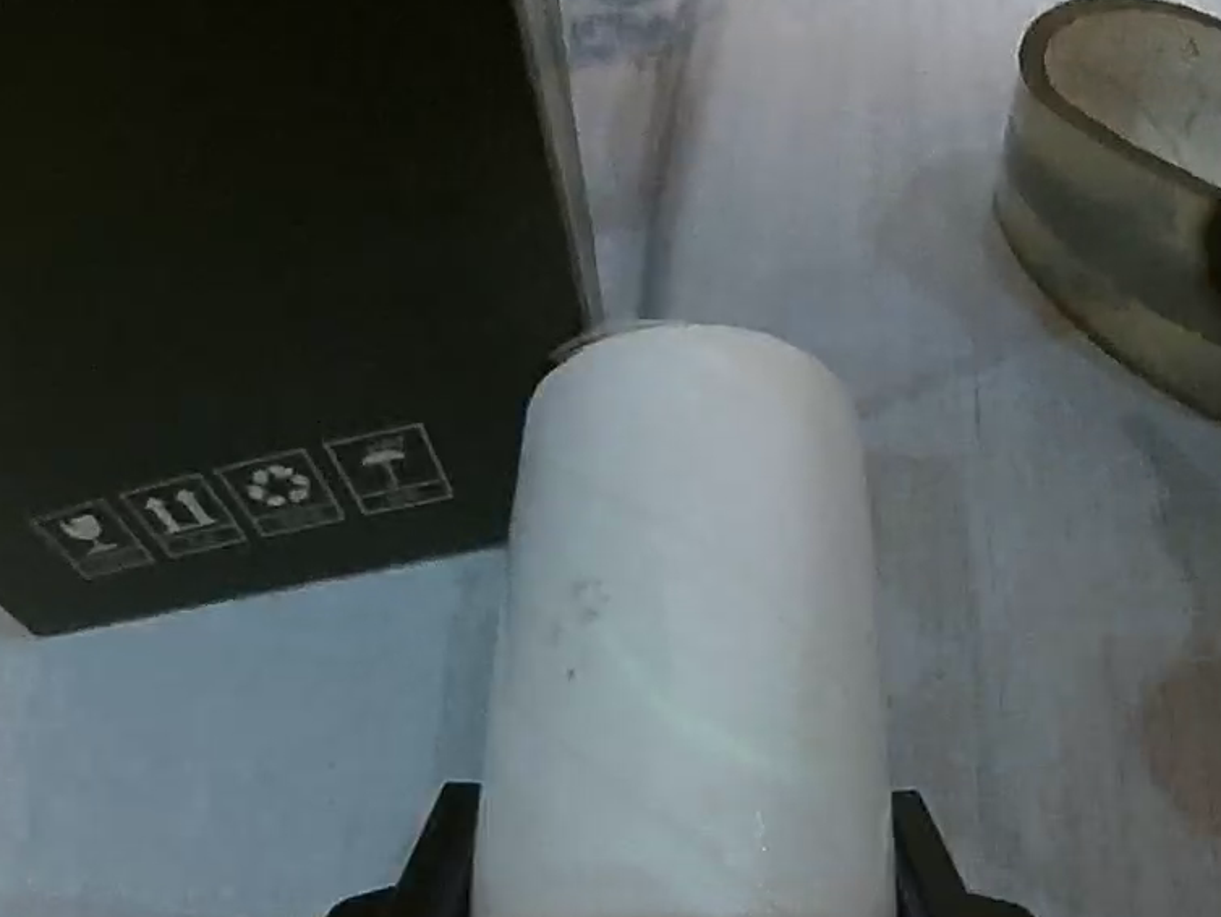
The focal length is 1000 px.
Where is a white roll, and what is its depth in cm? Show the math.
Location: (689, 759)
Edges: (482, 798), (889, 802)
Apparent span = √((889 - 482)² + (802 - 798)²) = 407 px
True span ≈ 3.9 cm
Distance = focal length × true span / apparent span = 1000 × 3.9 / 407 = 9.6 cm
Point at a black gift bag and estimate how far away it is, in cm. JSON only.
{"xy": [28, 33], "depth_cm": 7.1}
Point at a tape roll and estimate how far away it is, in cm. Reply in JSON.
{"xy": [1160, 191], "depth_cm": 13.4}
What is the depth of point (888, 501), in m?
0.150
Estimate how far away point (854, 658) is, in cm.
9.9
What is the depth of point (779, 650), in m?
0.095
